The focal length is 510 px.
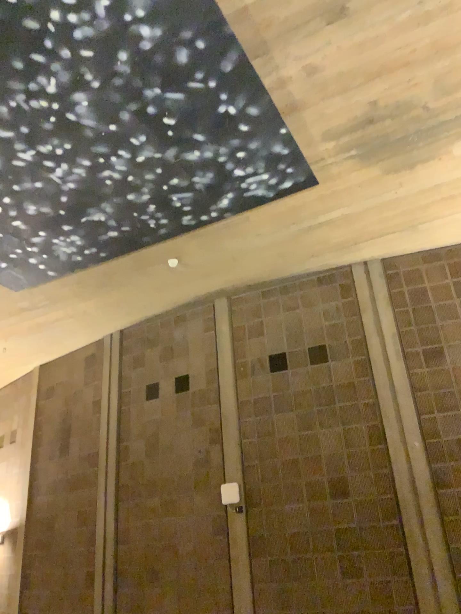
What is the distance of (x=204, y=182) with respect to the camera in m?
4.75

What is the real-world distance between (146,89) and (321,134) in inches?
59.2

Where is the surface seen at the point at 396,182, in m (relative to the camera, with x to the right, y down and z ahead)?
(1.60, -1.14, 4.93)

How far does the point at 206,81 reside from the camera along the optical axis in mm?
3664

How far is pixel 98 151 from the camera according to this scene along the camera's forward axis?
4.21 metres

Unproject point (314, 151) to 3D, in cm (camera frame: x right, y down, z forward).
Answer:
(74, -131, 449)

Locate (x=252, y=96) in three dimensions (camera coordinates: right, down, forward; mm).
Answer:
(169, -1525, 3826)

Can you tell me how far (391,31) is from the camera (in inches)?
137

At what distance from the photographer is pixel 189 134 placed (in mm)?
4109

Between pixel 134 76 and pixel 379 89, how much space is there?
1829 millimetres

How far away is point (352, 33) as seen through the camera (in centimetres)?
347

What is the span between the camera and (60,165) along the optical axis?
14.2 feet

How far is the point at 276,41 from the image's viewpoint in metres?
3.49

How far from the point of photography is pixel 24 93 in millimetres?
3652
